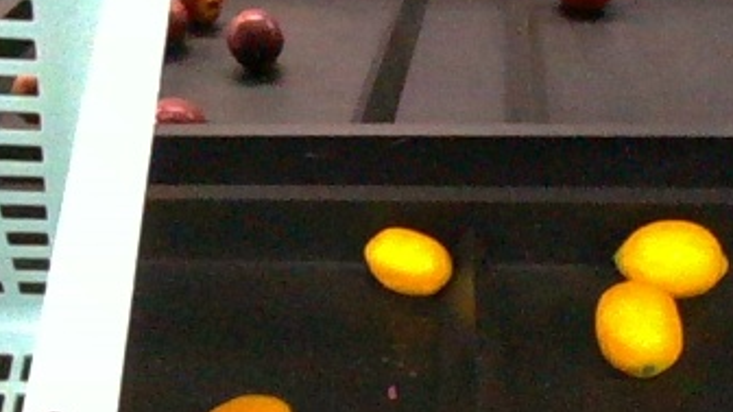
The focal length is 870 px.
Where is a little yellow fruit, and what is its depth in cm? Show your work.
Location: (406, 258)
Edge pixels: (368, 242), (446, 281)
Size in pixels = sqrt((446 - 368)^2 + (281 - 242)^2) = 87 px
Real size ≈ 7.5 cm
Depth = focal length * real size / size in pixels = 870 * 7.5 / 87 = 75.0 cm
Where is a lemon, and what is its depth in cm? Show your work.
Location: (673, 256)
Edge pixels: (629, 238), (722, 274)
Size in pixels = sqrt((722 - 629)^2 + (274 - 238)^2) = 100 px
Real size ≈ 8.2 cm
Depth = focal length * real size / size in pixels = 870 * 8.2 / 100 = 71.3 cm
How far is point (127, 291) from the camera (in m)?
0.195
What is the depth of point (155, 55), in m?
0.223
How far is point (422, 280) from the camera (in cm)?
73.6
